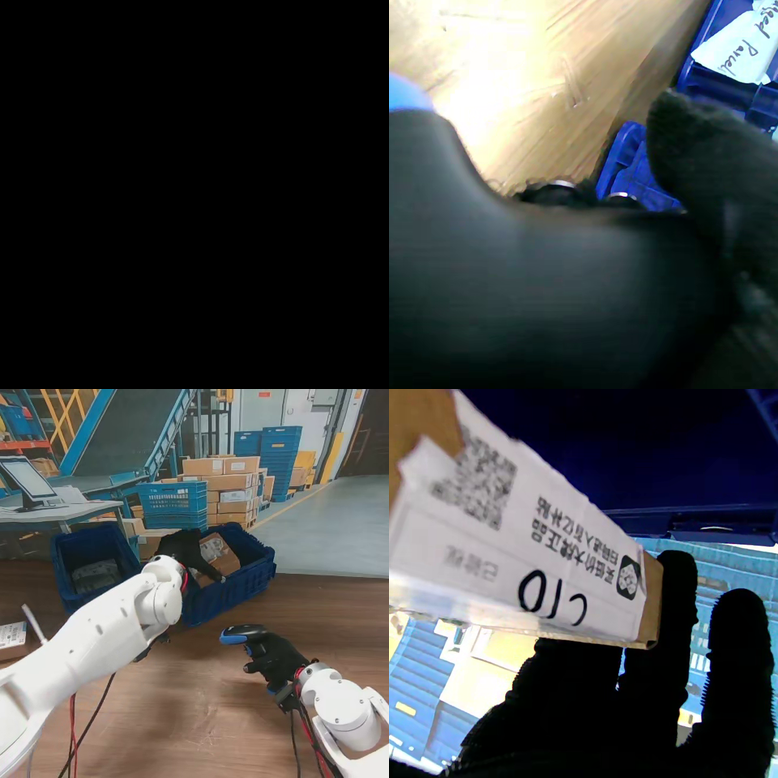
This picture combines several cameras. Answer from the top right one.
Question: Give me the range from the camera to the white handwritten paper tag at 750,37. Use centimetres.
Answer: 39.4 centimetres

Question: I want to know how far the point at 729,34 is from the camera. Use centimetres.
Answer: 40.2 centimetres

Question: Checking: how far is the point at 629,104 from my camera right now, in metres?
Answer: 0.342 metres

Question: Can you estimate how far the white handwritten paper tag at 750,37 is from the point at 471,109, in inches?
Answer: 15.0 inches

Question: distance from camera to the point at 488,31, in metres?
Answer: 0.156 metres

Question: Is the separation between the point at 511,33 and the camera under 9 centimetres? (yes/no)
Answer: no

